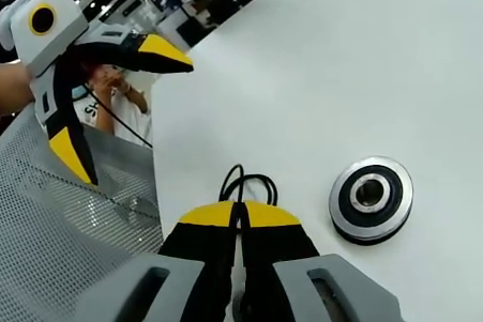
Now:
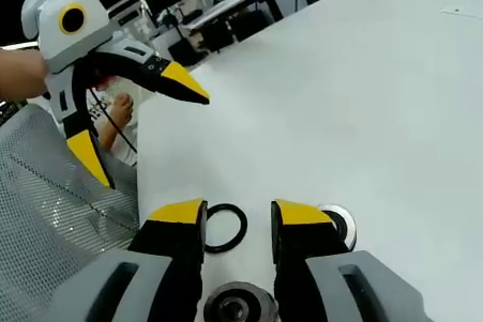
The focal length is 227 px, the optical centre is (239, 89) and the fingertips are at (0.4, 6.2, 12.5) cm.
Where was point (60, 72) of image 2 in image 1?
[42, 74]
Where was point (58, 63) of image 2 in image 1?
[38, 66]
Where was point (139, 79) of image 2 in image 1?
[122, 62]
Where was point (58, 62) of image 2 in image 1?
[38, 65]
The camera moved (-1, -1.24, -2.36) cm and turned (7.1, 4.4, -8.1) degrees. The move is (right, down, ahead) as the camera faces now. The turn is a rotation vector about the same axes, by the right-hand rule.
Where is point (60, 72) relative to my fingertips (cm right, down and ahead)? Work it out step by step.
In image 1: (42, 74)
Lens distortion: too large to triangulate
Depth by eye ~ 16.6 cm
Right of the camera ~ -17.0 cm
Down from the camera ~ -1.6 cm
Offset = (right, down, depth) - fingertips = (-17.0, -1.6, 16.6) - (0.4, 6.2, 12.5) = (-17.4, -7.8, 4.1) cm
Would closing now pinch that exact spot? no
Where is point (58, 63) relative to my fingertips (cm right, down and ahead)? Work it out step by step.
In image 1: (38, 66)
Lens distortion: too large to triangulate
Depth by eye ~ 16.1 cm
Right of the camera ~ -16.9 cm
Down from the camera ~ -2.4 cm
Offset = (right, down, depth) - fingertips = (-16.9, -2.4, 16.1) - (0.4, 6.2, 12.5) = (-17.3, -8.6, 3.6) cm
Would closing now pinch that exact spot? no
